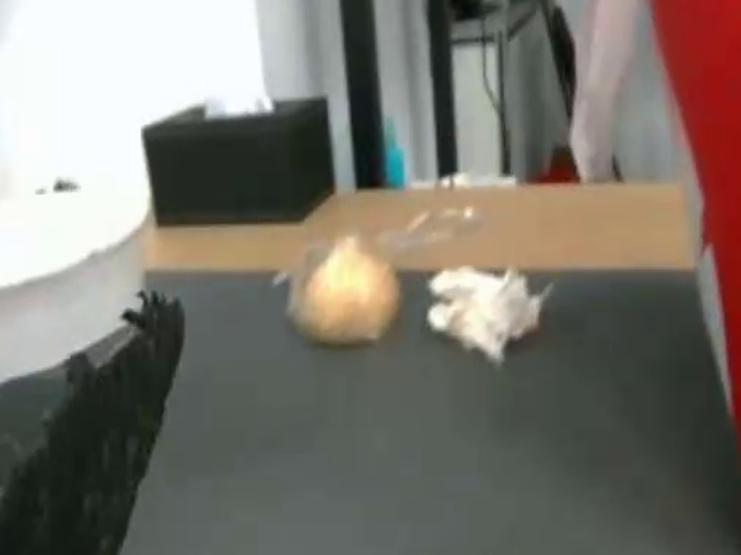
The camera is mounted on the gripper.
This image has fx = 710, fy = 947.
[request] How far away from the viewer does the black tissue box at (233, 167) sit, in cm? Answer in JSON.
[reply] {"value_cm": 84.5}
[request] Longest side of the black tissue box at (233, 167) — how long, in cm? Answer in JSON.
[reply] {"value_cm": 22.3}
